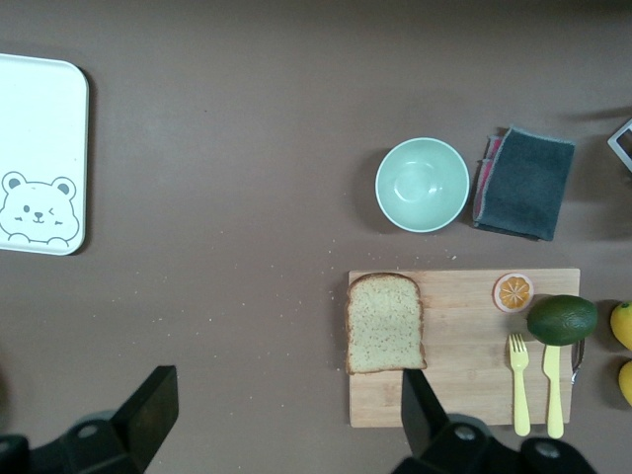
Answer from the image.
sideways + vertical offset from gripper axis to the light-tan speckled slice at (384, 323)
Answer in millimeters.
Right: 107mm and down: 100mm.
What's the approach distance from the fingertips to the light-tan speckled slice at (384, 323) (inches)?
14.0in.
